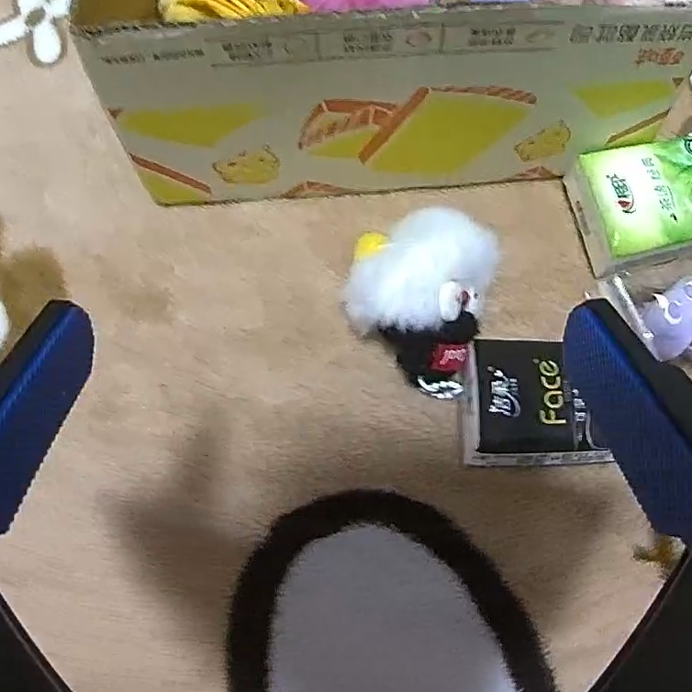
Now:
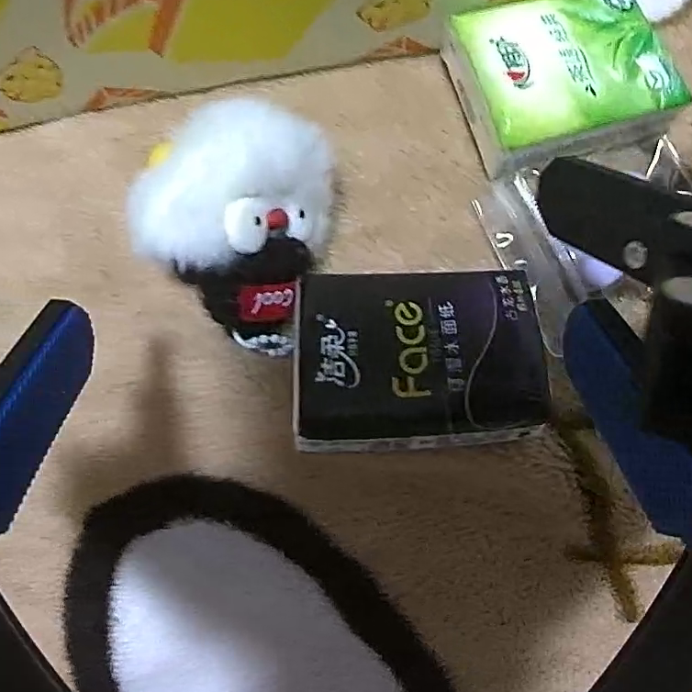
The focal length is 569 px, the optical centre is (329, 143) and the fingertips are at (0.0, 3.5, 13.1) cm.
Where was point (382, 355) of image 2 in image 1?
[532, 396]
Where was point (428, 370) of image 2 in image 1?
[563, 406]
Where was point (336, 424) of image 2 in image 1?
[501, 444]
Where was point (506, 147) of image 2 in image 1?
[614, 255]
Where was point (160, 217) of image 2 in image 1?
[392, 291]
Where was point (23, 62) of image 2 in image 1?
[249, 155]
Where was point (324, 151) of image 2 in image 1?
[495, 251]
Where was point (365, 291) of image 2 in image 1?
[518, 352]
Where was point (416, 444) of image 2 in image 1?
[548, 460]
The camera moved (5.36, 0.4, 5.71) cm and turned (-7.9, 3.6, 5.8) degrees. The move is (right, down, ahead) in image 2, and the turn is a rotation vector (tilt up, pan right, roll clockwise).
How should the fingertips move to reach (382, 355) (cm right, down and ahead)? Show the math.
In image 1: (532, 396)
Lens distortion: too large to triangulate
Estimated depth ≈ 13.1 cm
Right of the camera ≈ 1.3 cm
Down from the camera ≈ 5.2 cm
Offset = (right, down, depth) - fingertips = (1.3, 5.2, 13.1) - (0.0, 3.5, 13.1) = (1.3, 1.7, 0.0) cm
Is that point where the fingertips would close? maybe
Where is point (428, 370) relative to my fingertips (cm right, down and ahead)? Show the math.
In image 1: (563, 406)
Lens distortion: too large to triangulate
Estimated depth ≈ 12.8 cm
Right of the camera ≈ 2.4 cm
Down from the camera ≈ 5.5 cm
Offset = (right, down, depth) - fingertips = (2.4, 5.5, 12.8) - (0.0, 3.5, 13.1) = (2.4, 2.0, -0.3) cm
Is that point where the fingertips would close? no
